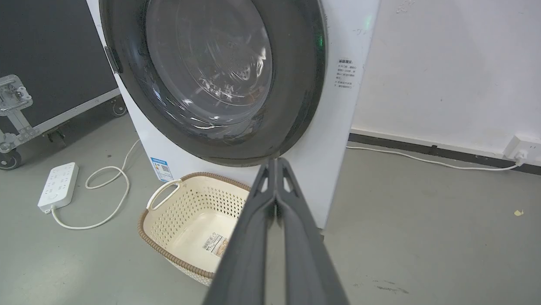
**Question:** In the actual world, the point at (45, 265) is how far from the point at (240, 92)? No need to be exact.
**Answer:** 743 mm

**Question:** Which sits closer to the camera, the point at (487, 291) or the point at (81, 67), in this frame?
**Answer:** the point at (487, 291)

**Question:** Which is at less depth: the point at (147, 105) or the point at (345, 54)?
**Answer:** the point at (345, 54)

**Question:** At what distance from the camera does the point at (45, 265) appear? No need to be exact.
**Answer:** 567 mm

